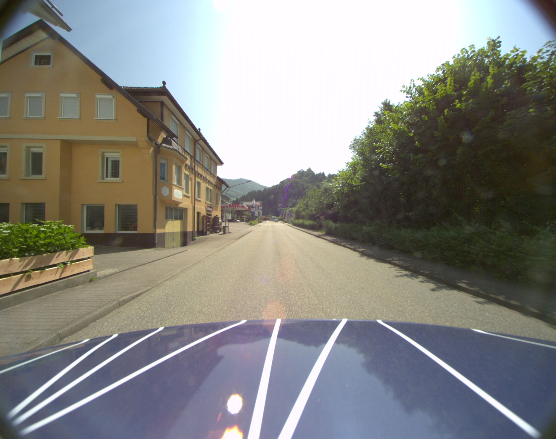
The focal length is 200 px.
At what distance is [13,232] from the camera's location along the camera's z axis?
3.59 meters

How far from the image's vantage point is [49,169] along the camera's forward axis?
9.81 m

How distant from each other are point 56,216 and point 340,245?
15.5 meters

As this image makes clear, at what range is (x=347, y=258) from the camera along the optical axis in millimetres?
8811

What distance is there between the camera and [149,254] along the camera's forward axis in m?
9.69

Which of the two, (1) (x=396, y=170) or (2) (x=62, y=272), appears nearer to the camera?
(2) (x=62, y=272)

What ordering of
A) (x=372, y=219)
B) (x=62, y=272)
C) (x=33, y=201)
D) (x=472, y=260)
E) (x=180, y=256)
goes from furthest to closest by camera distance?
(x=372, y=219) > (x=33, y=201) > (x=180, y=256) > (x=472, y=260) > (x=62, y=272)

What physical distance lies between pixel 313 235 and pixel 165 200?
14.0 meters

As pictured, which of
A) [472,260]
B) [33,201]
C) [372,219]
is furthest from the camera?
[372,219]

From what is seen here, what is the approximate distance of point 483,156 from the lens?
628 cm

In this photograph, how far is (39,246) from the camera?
3.76 m

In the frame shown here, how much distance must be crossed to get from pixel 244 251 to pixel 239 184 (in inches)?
800

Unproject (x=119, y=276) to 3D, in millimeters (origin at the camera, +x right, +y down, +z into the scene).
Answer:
(-4763, 1618, 5811)

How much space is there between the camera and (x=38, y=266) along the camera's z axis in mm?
3669

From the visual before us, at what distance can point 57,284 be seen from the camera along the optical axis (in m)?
3.99

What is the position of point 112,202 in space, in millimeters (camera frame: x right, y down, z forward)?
(-8996, -1053, 10517)

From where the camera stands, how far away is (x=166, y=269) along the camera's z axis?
21.9ft

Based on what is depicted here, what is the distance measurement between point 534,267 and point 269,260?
7.00 meters

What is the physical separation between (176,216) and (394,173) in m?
13.8

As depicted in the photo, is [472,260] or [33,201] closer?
[472,260]

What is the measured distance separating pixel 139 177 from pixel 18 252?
802 cm

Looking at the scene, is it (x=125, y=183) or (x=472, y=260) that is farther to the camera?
(x=125, y=183)

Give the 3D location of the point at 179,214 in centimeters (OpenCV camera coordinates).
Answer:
(-738, -53, 1451)
